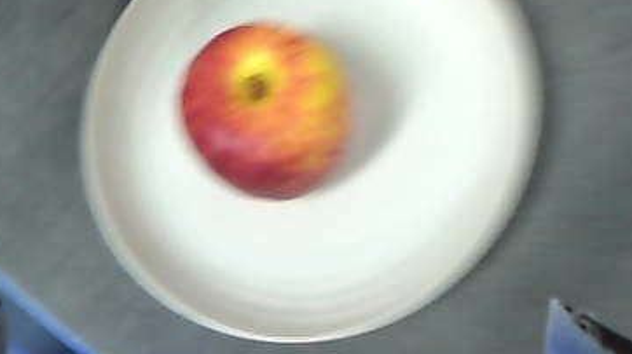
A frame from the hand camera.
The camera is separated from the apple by 301 mm.
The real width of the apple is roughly 66 mm.
